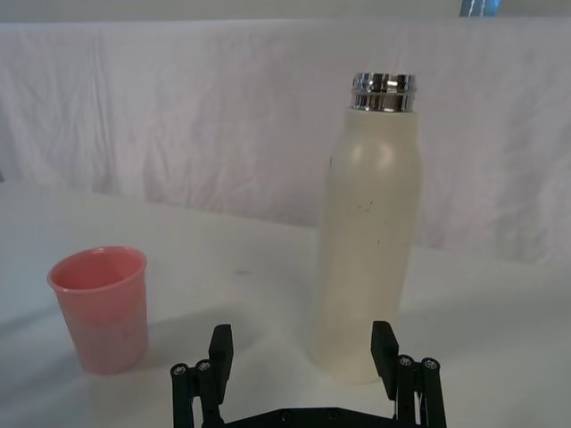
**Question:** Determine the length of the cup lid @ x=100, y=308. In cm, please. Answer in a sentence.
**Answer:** End to end, the cup lid @ x=100, y=308 spans about 9.9 centimeters.

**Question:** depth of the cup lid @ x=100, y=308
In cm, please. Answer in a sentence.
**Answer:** The camera's distance to the cup lid @ x=100, y=308 comes out to 24.4 centimeters.

